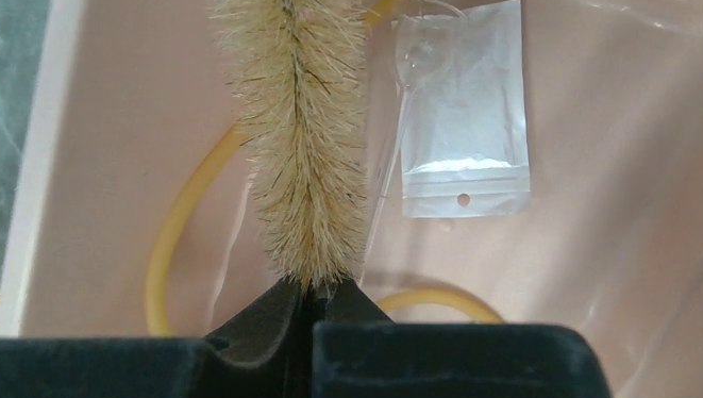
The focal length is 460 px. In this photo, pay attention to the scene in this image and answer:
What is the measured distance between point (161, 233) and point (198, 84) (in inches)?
2.18

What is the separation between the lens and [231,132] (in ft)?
0.601

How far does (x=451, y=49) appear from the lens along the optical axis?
21.9cm

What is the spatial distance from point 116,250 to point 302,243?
7.7 centimetres

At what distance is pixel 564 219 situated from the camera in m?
0.217

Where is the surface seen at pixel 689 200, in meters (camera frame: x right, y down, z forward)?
(0.147, 0.001, 0.201)

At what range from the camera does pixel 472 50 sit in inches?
8.51

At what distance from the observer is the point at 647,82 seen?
201 mm

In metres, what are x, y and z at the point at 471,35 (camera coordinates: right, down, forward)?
(0.055, -0.076, 0.215)

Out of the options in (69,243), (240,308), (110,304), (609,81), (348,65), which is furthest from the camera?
(240,308)

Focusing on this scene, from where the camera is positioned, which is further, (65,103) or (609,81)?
(609,81)

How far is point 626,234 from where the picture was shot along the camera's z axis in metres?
0.210

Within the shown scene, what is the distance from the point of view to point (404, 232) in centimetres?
23.7

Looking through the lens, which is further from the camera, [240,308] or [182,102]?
[240,308]

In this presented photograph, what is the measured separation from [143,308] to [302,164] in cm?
10.9

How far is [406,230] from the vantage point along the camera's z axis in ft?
0.776

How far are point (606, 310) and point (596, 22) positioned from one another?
0.130m

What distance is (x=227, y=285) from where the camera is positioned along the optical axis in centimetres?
22.9

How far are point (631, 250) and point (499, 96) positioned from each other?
0.302 ft

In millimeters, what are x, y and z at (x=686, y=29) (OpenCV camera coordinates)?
(139, -70, 194)

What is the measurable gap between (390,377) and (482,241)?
0.671 feet

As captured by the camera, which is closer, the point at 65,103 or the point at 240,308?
the point at 65,103

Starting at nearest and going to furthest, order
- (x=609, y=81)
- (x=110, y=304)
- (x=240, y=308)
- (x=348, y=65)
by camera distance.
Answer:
1. (x=348, y=65)
2. (x=110, y=304)
3. (x=609, y=81)
4. (x=240, y=308)
